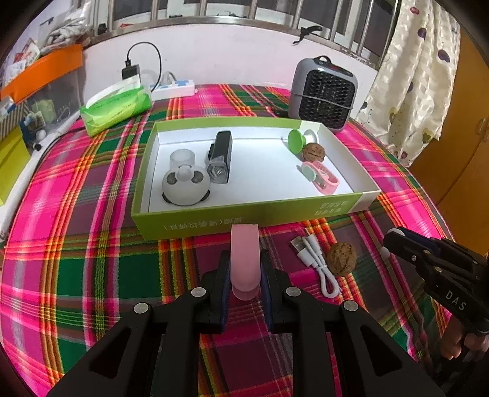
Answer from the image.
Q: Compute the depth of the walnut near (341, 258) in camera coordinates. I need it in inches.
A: Around 5.1in
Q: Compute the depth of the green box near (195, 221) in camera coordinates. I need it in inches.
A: Around 5.2in
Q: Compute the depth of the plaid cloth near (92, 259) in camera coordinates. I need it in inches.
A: Around 4.7in
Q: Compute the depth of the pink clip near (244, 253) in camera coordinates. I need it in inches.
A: Around 4.3in
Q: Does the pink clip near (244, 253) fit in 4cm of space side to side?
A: Yes
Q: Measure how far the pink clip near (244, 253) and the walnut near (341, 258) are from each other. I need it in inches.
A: Around 3.1in
